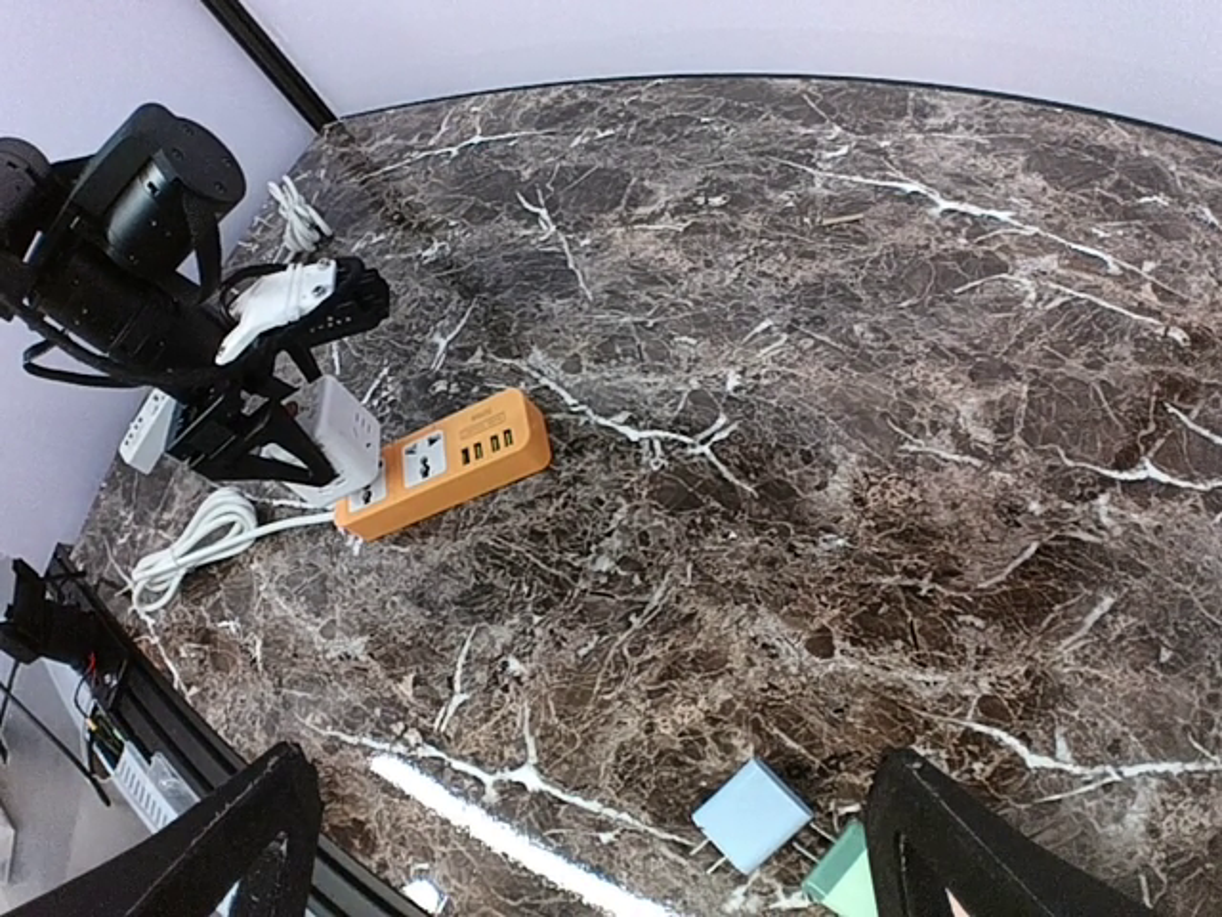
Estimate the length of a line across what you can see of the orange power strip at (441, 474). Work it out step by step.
Real size ≈ 5.5 cm
Edges: (423, 431), (454, 505)
Size in pixels = sqrt((454 - 423)^2 + (505 - 431)^2) = 80 px
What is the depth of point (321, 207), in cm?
70.5
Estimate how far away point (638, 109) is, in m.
0.556
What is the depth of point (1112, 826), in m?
0.216
